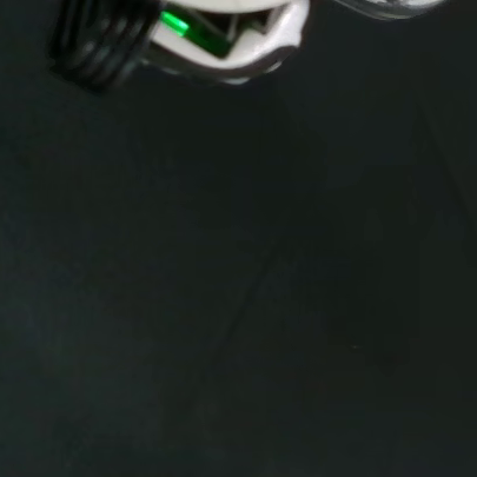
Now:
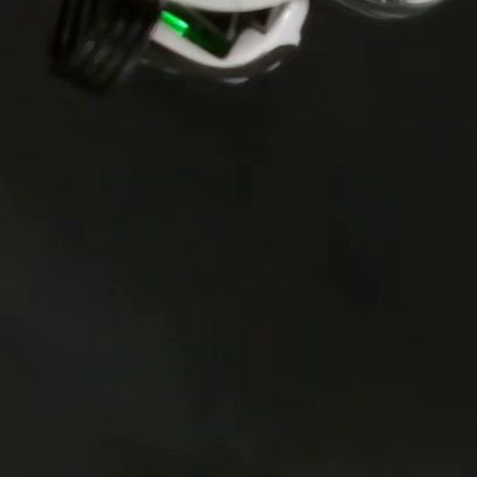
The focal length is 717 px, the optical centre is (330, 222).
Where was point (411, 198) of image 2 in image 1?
[403, 209]
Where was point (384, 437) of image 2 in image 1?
[360, 453]
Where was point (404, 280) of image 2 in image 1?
[391, 293]
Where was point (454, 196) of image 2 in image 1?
[445, 210]
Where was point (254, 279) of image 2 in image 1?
[240, 281]
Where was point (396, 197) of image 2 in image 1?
[388, 207]
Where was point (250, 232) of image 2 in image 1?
[238, 232]
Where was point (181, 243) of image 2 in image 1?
[167, 238]
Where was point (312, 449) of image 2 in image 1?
[287, 461]
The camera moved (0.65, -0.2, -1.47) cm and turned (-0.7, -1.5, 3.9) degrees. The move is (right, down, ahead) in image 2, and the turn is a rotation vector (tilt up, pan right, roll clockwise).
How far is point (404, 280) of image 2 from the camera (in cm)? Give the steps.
Match in image 1: (391, 293)
Lens distortion: small
Corrected for the turn = (391, 293) rotated by (0.7, 1.5, -3.9) degrees = (414, 279)
Shift in x = 414 - 404 = 10 px
Pixels from centre = 414 - 330 = 84 px
Depth = (focal length * move right - pixels from centre * move ahead) / shift = (717 * 0.65 - 84 * (-1.47)) / 10 = (466.05 - (-123.48)) / 10 = 589.53 / 10 = 59.0 cm
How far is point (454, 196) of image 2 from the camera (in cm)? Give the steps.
Match in image 1: (445, 210)
Lens distortion: small
Corrected for the turn = (445, 210) rotated by (0.7, 1.5, -3.9) degrees = (463, 193)
Shift in x = 463 - 454 = 9 px, too small to triangulate
Depth: about 70.1 cm
